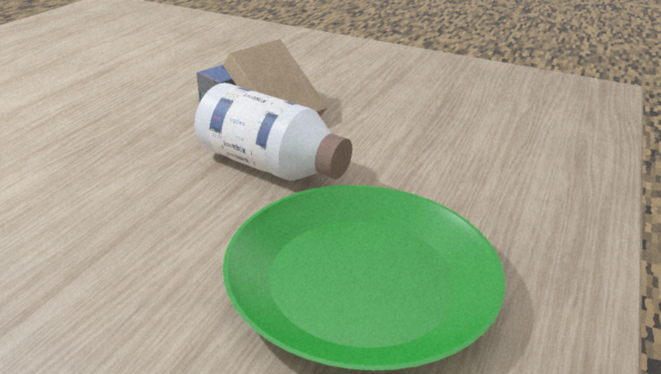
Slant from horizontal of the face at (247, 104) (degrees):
21°
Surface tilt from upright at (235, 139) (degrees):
8°
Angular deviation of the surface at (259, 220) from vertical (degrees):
56°
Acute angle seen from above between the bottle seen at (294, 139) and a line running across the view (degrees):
33°
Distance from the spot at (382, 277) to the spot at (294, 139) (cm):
11.9 cm
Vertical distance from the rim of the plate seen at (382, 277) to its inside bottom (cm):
1.3 cm
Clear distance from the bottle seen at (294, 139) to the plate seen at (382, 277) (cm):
0.8 cm
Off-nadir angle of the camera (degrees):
58°
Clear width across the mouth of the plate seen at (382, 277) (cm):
15.6 cm
